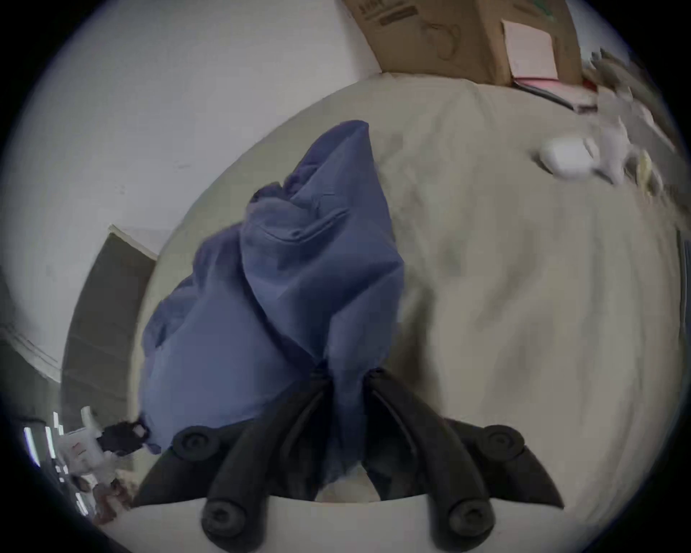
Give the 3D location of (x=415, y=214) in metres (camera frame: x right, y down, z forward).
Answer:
(0.049, -0.044, 0.134)

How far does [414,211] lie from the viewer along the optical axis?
135 mm

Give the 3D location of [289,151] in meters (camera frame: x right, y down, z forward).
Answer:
(-0.107, -0.242, 0.336)

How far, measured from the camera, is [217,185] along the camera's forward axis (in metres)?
0.599

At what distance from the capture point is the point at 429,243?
12.0cm

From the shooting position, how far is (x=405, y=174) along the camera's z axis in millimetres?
155

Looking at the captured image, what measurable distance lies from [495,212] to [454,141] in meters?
0.098

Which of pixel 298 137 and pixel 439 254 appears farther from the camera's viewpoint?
pixel 298 137

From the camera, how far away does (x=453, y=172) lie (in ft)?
0.441

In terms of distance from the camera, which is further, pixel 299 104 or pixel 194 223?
pixel 299 104

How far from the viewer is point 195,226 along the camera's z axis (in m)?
0.480

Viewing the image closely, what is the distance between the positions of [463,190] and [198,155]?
3.263 feet

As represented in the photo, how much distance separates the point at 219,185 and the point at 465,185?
0.724m

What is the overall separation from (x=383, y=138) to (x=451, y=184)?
0.394 feet

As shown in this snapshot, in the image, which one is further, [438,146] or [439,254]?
[438,146]

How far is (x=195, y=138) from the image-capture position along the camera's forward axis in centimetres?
56.6

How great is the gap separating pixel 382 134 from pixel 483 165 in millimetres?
135

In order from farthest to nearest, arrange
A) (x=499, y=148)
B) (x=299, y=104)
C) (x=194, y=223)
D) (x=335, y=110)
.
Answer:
(x=299, y=104)
(x=194, y=223)
(x=335, y=110)
(x=499, y=148)

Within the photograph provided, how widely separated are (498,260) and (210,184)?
105.0 cm

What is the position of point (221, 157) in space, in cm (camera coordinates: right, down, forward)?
(-53.7, -51.8, 68.0)

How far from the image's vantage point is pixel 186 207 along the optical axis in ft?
2.584

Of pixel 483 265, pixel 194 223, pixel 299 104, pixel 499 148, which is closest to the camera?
pixel 483 265

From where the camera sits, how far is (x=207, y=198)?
0.585 meters
